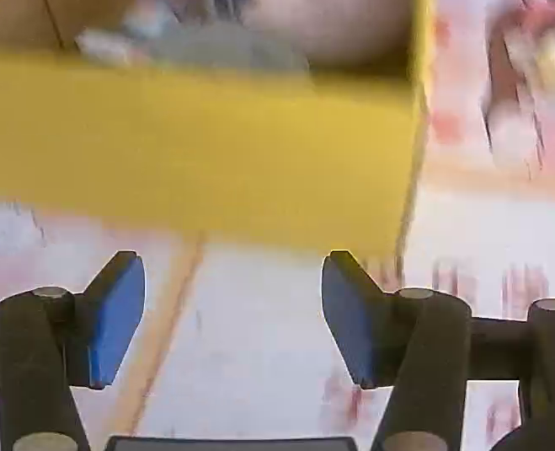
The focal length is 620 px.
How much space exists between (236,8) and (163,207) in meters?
0.148

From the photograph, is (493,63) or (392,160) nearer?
(392,160)

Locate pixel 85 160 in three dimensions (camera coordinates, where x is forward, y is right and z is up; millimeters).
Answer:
(290, -91, 30)

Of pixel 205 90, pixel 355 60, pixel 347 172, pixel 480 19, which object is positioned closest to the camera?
pixel 205 90

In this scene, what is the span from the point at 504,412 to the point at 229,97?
185mm

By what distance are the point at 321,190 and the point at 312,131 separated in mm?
36

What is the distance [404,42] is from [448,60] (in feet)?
0.175

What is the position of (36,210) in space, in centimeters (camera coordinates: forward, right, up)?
(34.5, -13.8, 0.6)

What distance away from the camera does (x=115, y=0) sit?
453 mm

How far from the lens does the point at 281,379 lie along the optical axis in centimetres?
28.5

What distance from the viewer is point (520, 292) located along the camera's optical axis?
0.986 ft

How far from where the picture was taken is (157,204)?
1.014ft

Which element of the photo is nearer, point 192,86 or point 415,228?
point 192,86

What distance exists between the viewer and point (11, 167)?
31.4 cm

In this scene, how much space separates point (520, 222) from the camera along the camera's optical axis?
32.3cm

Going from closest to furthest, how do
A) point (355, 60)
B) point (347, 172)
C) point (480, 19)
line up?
point (347, 172) < point (355, 60) < point (480, 19)

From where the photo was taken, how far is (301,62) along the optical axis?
0.340 meters

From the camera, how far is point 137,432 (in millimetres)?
273

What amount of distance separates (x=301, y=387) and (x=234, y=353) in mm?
36

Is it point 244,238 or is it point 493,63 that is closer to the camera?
point 244,238

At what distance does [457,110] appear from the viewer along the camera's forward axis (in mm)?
370

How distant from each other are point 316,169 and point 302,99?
41 millimetres

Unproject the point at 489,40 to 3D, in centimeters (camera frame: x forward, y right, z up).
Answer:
(40.5, 14.8, 12.2)
